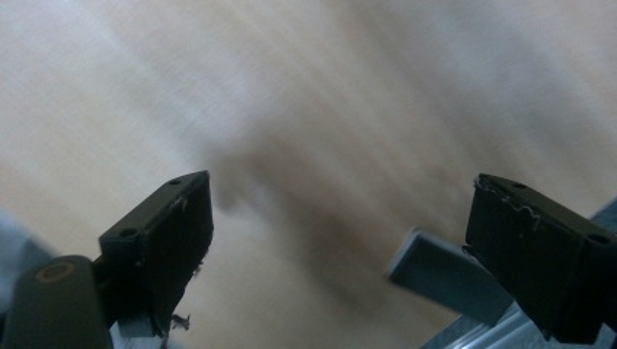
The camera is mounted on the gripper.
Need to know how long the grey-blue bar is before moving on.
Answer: around 4.2 cm
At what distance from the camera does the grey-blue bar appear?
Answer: around 11.8 cm
